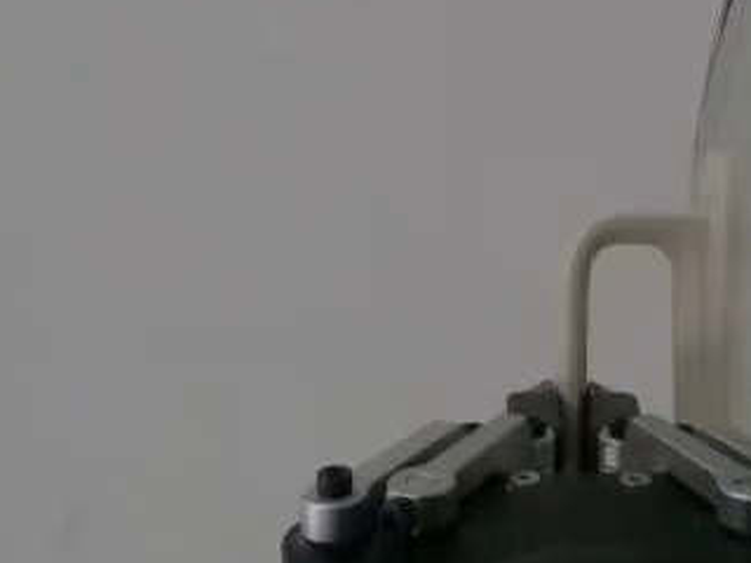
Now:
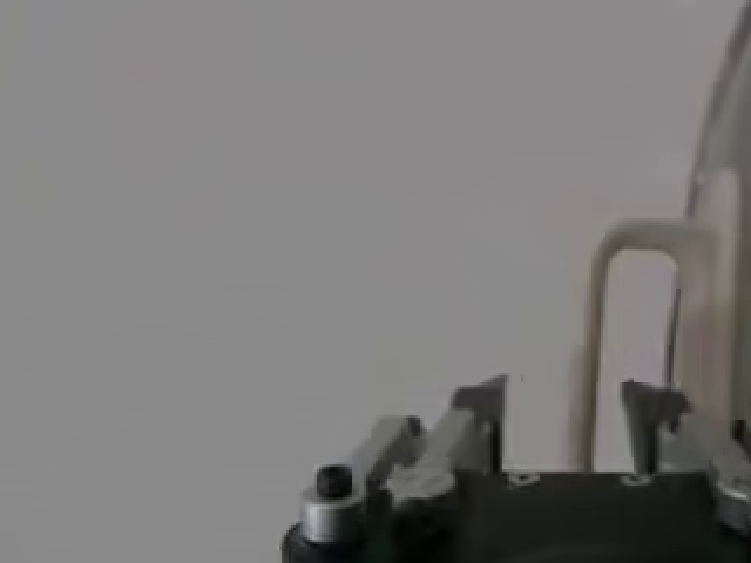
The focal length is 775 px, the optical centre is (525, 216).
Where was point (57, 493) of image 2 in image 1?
[146, 424]
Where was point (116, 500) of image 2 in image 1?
[202, 431]
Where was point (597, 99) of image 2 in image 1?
[665, 29]
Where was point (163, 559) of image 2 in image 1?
[249, 487]
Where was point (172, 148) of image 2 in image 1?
[244, 87]
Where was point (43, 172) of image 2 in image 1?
[119, 112]
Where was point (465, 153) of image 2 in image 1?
[534, 86]
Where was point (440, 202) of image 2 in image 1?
[510, 135]
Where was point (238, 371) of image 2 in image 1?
[315, 305]
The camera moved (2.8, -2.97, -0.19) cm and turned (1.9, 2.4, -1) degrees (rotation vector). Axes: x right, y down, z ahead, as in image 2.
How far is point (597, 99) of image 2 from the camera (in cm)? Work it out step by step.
In image 1: (665, 29)
Lens distortion: small
Corrected for the turn = (665, 29) rotated by (-1.9, -2.4, 1) degrees = (634, 59)
Parallax in y = 59 - 99 = -40 px
Pixels from centre = 59 - 216 = -157 px
Depth = (focal length × move down - pixels from centre × move ahead) / parallax = (775 × (-2.97) - (-157) × (-0.19)) / (-40) = (-2301.75 - 29.83) / (-40) = -2331.58 / (-40) = 58.3 cm
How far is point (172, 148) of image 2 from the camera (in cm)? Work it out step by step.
In image 1: (244, 87)
Lens distortion: small
Corrected for the turn = (244, 87) rotated by (-1.9, -2.4, 1) degrees = (210, 106)
Parallax in y = 106 - 148 = -42 px
Pixels from centre = 106 - 216 = -110 px
Depth = (focal length × move down - pixels from centre × move ahead) / parallax = (775 × (-2.97) - (-110) × (-0.19)) / (-42) = (-2301.75 - 20.9) / (-42) = -2322.65 / (-42) = 55.3 cm
